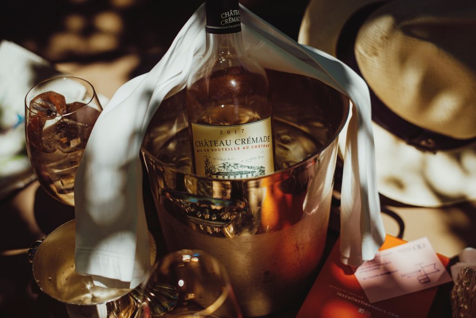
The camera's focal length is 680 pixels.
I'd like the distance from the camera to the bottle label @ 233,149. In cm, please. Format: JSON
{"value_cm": 63.1}
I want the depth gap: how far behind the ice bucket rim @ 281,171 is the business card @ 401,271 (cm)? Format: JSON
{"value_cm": 14.2}
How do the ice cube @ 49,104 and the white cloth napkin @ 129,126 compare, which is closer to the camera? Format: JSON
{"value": "white cloth napkin"}
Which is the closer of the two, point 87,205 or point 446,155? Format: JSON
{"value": "point 87,205"}
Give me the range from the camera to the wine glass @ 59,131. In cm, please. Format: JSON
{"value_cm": 68.9}
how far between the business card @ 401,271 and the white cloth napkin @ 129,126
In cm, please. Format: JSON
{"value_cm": 33.2}
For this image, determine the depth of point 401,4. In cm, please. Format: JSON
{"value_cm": 72.7}
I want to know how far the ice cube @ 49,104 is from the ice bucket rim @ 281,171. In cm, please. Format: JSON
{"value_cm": 26.9}
